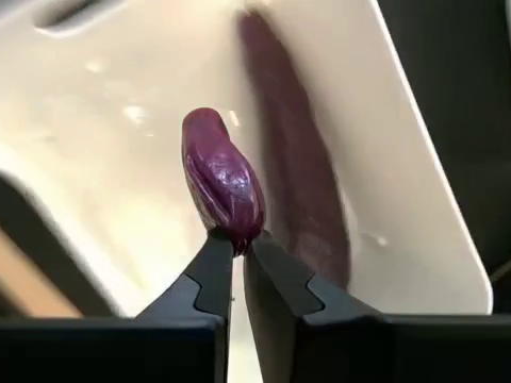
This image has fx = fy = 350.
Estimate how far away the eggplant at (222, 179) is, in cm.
10.8
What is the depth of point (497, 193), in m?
0.23
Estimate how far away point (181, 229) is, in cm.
20.6
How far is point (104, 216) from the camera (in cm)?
20.0
